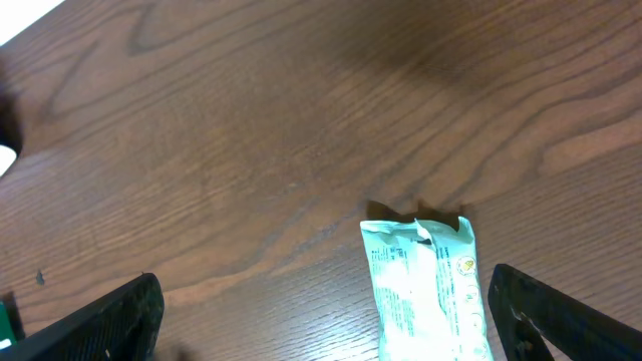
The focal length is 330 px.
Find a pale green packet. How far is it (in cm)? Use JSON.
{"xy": [422, 257], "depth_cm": 21.8}
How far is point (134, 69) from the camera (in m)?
0.32
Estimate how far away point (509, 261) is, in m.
0.23
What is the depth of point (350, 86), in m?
0.26
